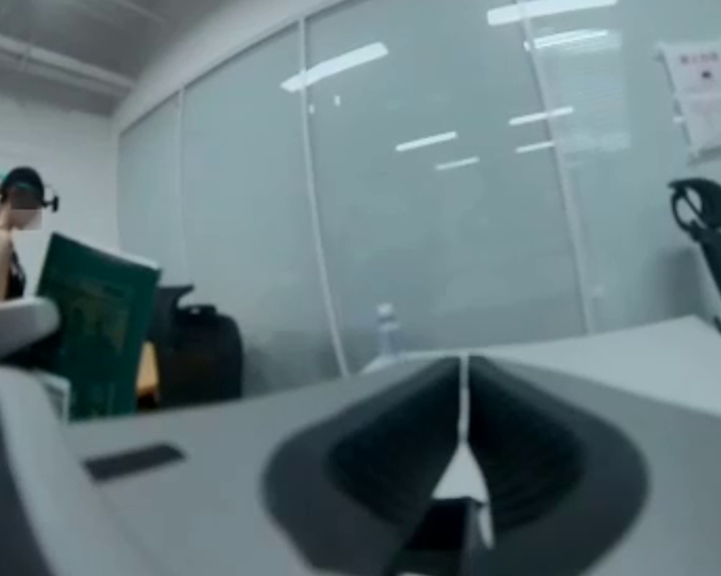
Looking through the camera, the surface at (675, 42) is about fifty-four centimetres away.
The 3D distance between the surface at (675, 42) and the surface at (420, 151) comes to one hundred seventeen centimetres.
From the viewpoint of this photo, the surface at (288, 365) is one hundred seventy-six centimetres away.
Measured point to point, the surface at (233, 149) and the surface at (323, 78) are sixty-nine centimetres apart.
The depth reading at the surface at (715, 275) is sixty-two centimetres.
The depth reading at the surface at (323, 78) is one hundred thirty-five centimetres.
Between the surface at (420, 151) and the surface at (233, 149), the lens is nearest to the surface at (420, 151).
